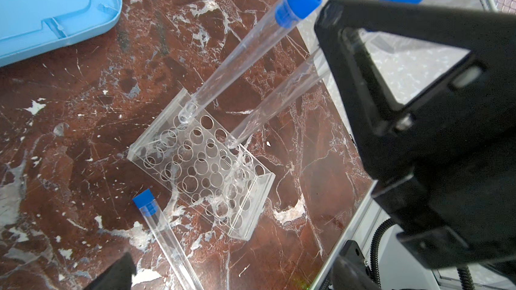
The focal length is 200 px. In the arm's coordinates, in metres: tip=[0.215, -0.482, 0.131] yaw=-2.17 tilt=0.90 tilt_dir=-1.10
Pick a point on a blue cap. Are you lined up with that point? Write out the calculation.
Blue cap: pixel (302, 0)
Going straight down, the gripper lands at: (164, 246)
Offset right in the picture ≈ 0.010 m
Offset up in the picture ≈ 0.111 m
Picture right, in the arm's axes = (cos(yaw), sin(yaw)) = (cos(-2.17), sin(-2.17)) = (-0.564, -0.826)
Picture up, in the arm's axes = (-sin(yaw), cos(yaw)) = (0.826, -0.564)
Move = offset right * picture right + offset up * picture up = 0.010 * (-0.564, -0.826) + 0.111 * (0.826, -0.564) = (0.086, -0.071) m
Target = tip + move = (0.215, -0.482) + (0.086, -0.071) = (0.301, -0.553) m
Length of the move = sqrt(0.086^2 + (-0.071)^2) = 0.112 m
Lined up (within 0.02 m)? 0.112 >= 0.02, so no
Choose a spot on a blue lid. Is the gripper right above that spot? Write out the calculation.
Blue lid: pixel (12, 15)
Going straight down, the gripper lands at: (164, 246)
Offset right in the picture ≈ -0.137 m
Offset up in the picture ≈ 0.170 m
Picture right, in the arm's axes = (cos(yaw), sin(yaw)) = (cos(-2.17), sin(-2.17)) = (-0.564, -0.826)
Picture up, in the arm's axes = (-sin(yaw), cos(yaw)) = (0.826, -0.564)
Move = offset right * picture right + offset up * picture up = -0.137 * (-0.564, -0.826) + 0.170 * (0.826, -0.564) = (0.218, 0.017) m
Target = tip + move = (0.215, -0.482) + (0.218, 0.017) = (0.433, -0.465) m
Length of the move = sqrt(0.218^2 + 0.017^2) = 0.219 m
Lined up (within 0.02 m)? 0.219 >= 0.02, so no
